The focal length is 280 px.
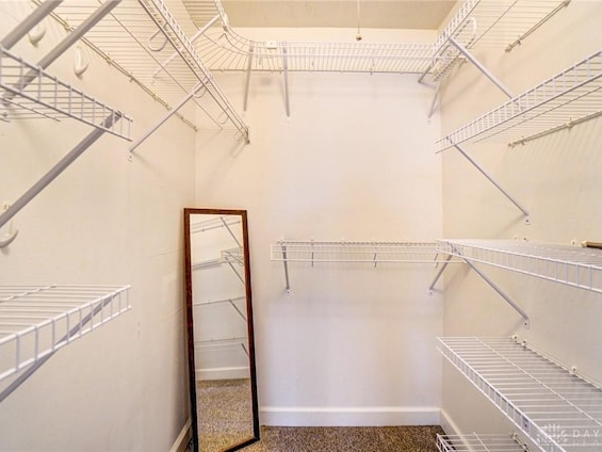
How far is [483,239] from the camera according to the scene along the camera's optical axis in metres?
1.39

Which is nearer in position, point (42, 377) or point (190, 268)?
point (42, 377)

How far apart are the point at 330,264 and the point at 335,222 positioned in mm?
286

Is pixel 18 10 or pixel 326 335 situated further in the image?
pixel 326 335

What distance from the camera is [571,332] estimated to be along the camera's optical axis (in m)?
0.94

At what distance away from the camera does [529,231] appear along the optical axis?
1120mm

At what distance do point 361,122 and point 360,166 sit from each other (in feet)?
0.98

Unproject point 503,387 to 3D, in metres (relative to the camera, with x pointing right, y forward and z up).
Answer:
(0.67, 0.88, -0.53)

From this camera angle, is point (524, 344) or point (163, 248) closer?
point (524, 344)

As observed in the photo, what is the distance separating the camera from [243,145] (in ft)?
6.14

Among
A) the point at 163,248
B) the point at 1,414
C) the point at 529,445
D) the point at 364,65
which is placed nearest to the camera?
the point at 1,414

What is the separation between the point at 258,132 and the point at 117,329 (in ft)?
4.40

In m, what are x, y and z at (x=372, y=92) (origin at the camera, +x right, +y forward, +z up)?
(0.48, 1.83, 0.89)

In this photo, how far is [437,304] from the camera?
182 centimetres

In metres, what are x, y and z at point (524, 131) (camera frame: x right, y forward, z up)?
(0.93, 1.11, 0.39)

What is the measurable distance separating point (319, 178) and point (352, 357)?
1.21m

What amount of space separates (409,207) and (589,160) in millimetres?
979

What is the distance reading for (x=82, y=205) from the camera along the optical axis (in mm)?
963

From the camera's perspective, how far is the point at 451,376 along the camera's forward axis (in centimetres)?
170

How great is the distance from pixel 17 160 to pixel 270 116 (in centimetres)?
135

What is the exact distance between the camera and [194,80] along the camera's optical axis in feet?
5.19

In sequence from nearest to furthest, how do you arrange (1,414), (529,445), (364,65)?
1. (1,414)
2. (529,445)
3. (364,65)

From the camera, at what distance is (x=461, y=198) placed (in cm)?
159
